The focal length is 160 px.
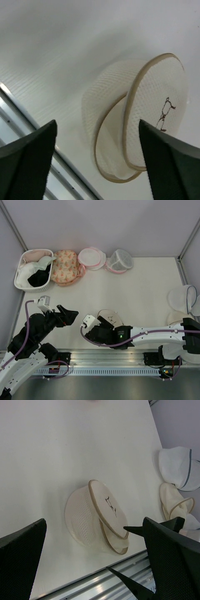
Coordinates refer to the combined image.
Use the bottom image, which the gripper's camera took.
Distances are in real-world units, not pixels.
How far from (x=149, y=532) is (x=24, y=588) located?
0.319ft

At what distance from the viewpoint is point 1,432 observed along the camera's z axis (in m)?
0.343

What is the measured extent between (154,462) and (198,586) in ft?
2.349

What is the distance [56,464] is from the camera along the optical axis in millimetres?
411

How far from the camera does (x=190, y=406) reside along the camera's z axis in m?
0.778

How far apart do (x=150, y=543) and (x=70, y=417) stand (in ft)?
1.530

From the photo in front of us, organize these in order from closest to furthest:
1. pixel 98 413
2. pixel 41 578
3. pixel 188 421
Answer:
pixel 41 578
pixel 98 413
pixel 188 421

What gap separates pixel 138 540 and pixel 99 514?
0.869 ft

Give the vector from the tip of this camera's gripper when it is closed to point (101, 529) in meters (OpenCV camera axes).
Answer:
(0.010, 0.040, 0.187)

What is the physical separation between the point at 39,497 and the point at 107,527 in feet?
0.546

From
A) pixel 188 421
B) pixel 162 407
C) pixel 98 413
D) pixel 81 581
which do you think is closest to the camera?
pixel 81 581

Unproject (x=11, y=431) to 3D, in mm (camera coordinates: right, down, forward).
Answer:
(-198, -154, 357)

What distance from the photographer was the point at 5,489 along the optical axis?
0.321 meters

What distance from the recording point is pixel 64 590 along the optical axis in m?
0.347

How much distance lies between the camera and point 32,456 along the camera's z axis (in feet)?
1.230

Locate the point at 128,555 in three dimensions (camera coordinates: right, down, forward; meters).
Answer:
(0.084, 0.167, 0.491)

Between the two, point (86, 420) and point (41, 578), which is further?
point (86, 420)

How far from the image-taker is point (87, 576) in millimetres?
392

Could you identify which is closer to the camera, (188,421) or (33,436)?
(33,436)

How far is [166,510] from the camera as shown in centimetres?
66.1

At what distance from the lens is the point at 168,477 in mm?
704

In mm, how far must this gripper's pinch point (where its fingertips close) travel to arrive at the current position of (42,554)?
239

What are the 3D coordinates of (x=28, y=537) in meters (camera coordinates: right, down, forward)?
(-0.048, 0.025, 0.107)

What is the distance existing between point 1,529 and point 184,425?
887 mm

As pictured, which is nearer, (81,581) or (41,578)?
(41,578)

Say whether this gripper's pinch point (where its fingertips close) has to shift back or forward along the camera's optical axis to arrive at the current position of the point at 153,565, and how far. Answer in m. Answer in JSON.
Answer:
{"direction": "back", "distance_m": 0.027}

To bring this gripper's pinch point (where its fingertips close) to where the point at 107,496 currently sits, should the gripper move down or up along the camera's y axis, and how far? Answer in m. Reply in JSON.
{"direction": "up", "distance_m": 0.027}
